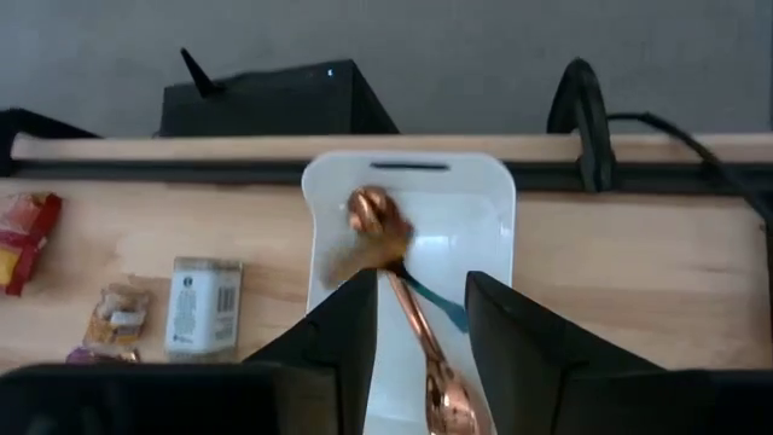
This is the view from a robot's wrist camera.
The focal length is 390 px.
<question>How far is the white tray @ (457,199) from the end of the gripper fingers? In cm, please.</question>
<answer>21.2</answer>
